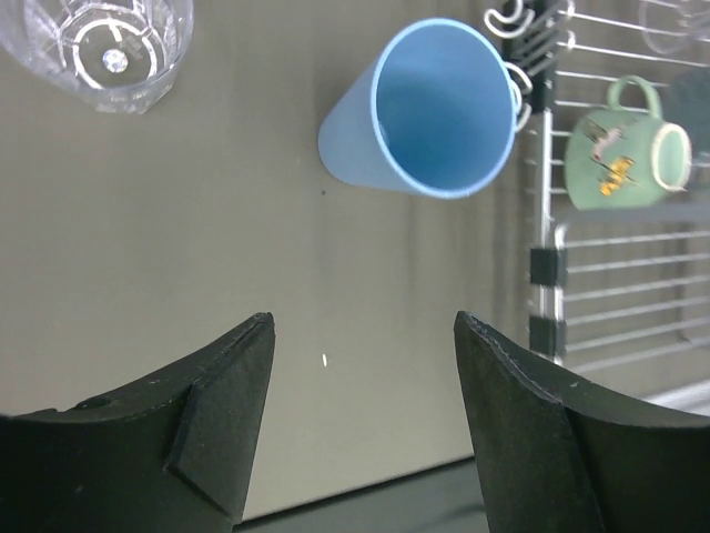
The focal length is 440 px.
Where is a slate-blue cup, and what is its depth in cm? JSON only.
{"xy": [423, 124], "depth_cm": 29.7}
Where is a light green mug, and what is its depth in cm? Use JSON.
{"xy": [627, 158], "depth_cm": 32.7}
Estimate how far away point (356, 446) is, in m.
0.366
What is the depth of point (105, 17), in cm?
26.2
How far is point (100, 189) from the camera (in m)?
0.274
